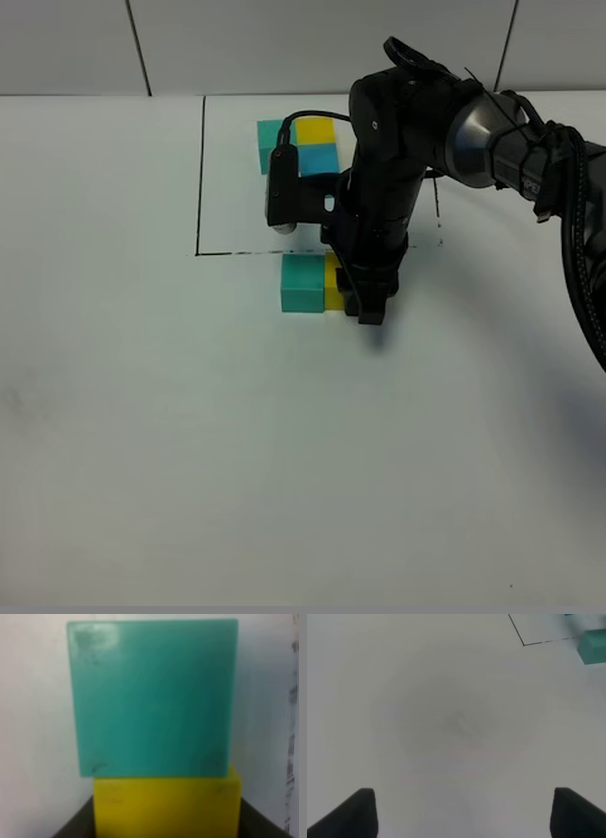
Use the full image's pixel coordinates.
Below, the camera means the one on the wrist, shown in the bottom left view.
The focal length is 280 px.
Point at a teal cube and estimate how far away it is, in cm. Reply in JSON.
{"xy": [152, 698], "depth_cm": 7.4}
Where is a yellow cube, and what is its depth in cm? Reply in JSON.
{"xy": [166, 808], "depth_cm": 8.3}
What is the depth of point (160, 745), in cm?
7.7
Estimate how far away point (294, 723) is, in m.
0.115
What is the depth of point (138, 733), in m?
0.076
